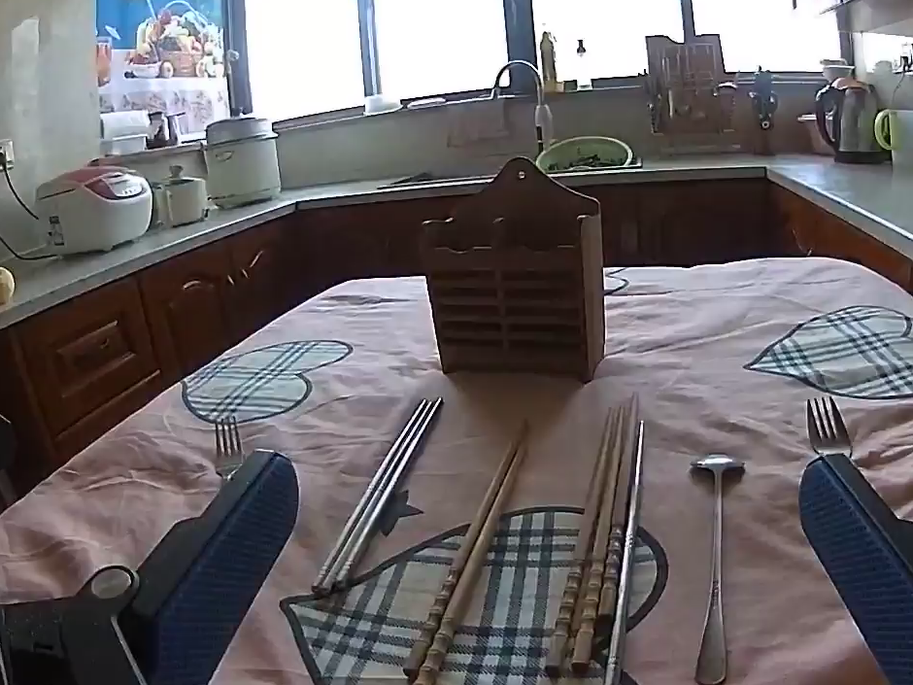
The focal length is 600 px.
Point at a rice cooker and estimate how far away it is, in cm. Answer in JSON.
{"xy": [240, 147], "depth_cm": 177.7}
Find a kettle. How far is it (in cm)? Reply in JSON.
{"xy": [844, 107], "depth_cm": 157.2}
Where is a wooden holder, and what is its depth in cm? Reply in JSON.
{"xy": [515, 269], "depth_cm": 49.7}
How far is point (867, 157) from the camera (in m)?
1.562
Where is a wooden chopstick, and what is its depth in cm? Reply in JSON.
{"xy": [472, 537], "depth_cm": 30.9}
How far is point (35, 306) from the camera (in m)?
0.808
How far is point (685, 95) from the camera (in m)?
1.933
